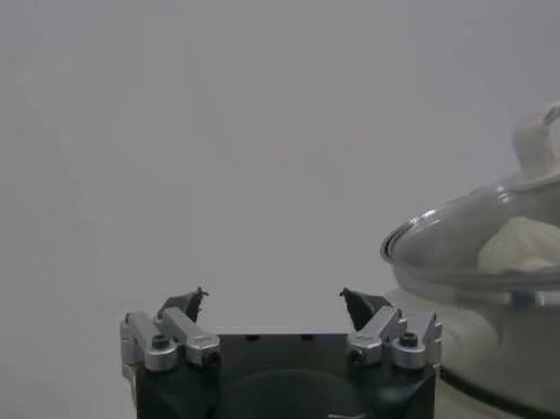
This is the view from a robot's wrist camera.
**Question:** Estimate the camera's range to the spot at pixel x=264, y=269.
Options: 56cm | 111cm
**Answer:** 56cm

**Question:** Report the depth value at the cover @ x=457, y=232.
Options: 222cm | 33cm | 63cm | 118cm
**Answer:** 33cm

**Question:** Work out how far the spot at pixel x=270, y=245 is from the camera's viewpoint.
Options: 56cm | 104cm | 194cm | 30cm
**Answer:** 56cm

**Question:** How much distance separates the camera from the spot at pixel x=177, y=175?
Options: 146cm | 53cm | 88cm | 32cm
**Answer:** 53cm

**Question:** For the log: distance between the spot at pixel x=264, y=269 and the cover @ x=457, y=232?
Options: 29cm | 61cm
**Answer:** 29cm

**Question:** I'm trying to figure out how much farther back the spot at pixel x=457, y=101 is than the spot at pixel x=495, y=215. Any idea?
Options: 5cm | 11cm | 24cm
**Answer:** 24cm

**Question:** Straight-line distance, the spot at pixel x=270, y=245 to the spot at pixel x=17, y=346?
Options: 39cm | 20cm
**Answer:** 39cm

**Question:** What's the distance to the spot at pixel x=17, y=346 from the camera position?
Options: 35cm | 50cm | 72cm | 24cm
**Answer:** 50cm

